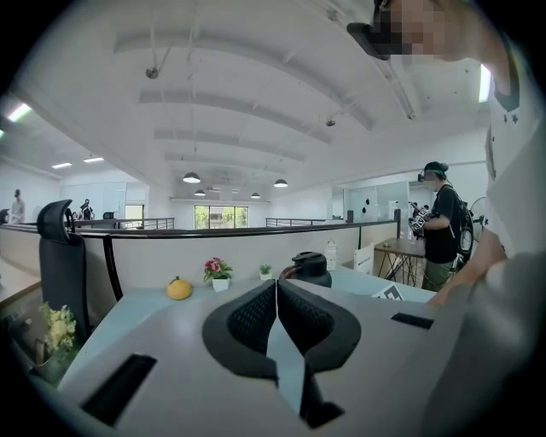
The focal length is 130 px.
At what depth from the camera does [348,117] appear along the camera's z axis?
256.3cm

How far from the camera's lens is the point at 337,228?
3.238ft

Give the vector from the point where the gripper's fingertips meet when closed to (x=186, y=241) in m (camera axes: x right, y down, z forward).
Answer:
(-0.391, 0.057, 0.391)

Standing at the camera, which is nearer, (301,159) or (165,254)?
(165,254)

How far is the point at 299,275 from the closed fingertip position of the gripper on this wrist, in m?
0.267

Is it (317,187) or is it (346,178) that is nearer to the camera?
(346,178)

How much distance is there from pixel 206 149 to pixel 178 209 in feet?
10.361

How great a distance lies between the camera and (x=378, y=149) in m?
2.720

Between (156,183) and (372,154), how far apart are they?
7.484 m

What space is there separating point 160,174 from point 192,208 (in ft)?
6.850

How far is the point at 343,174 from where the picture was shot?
3.812 m

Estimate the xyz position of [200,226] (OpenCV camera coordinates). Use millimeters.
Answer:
(-3414, 491, 5527)

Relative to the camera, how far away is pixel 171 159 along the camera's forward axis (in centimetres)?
392.9

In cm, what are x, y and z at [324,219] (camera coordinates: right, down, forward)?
(191.0, 13.8, 461.8)

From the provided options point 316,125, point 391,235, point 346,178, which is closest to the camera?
point 391,235

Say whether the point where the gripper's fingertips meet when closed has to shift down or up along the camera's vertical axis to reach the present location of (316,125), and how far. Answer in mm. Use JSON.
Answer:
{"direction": "up", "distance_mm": 2712}

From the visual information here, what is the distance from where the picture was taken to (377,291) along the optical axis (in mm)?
449

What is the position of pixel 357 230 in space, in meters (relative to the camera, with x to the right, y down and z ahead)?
(0.836, 0.147, 1.140)

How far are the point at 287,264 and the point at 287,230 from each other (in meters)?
0.204

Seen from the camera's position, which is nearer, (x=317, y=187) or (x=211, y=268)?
(x=211, y=268)

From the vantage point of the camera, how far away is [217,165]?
16.023 feet

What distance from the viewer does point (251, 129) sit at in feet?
11.336

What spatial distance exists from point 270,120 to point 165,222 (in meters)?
5.774

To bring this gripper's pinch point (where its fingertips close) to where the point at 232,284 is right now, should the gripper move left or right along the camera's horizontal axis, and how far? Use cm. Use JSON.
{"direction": "left", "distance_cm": 20.4}

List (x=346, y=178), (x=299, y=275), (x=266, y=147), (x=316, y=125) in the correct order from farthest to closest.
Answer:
(x=266, y=147), (x=346, y=178), (x=316, y=125), (x=299, y=275)

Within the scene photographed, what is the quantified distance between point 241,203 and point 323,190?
3.713 meters

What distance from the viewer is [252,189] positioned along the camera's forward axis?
21.445ft
